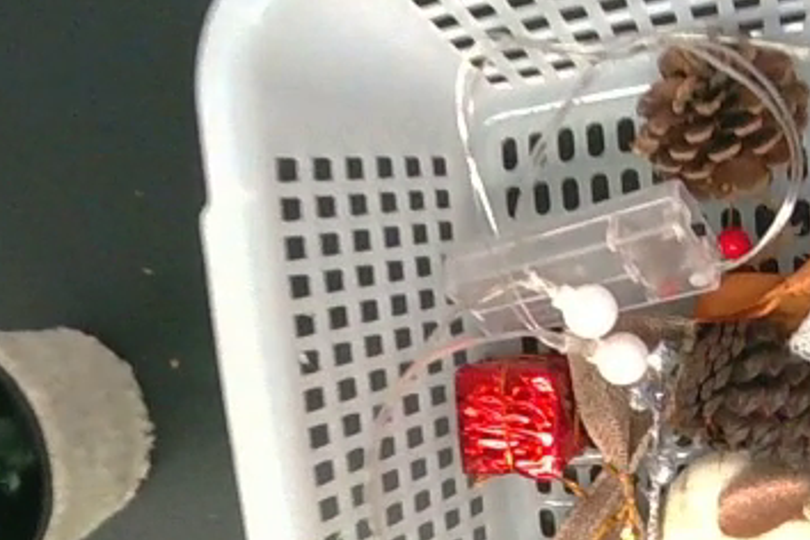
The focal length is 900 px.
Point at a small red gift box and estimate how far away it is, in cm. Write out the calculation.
Position in the image: (513, 419)
Opposite edges: (513, 355), (526, 478)
Size in pixels = sqrt((526 - 513)^2 + (478 - 355)^2) = 124 px
Physical size ≈ 3.7 cm
Depth = focal length * physical size / size in pixels = 900 * 3.7 / 124 = 26.9 cm
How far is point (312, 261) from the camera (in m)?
0.245
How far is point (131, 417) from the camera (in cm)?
37.5
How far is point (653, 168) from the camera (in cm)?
27.6
